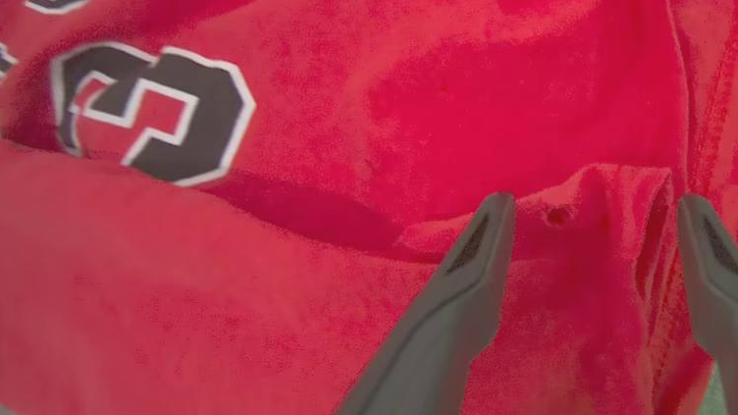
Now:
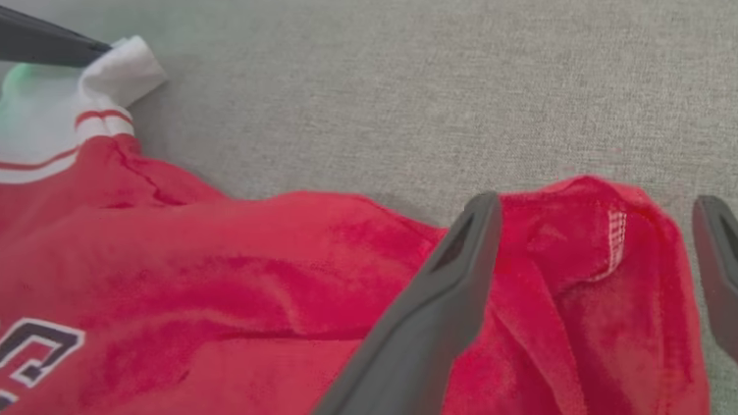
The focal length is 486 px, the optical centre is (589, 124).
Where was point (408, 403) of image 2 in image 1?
on the gripper
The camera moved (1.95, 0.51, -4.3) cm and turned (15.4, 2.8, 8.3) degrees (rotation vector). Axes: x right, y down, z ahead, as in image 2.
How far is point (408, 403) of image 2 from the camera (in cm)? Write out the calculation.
Match in image 1: it moves with the camera, so can't triangulate
Depth by eye: about 6.3 cm
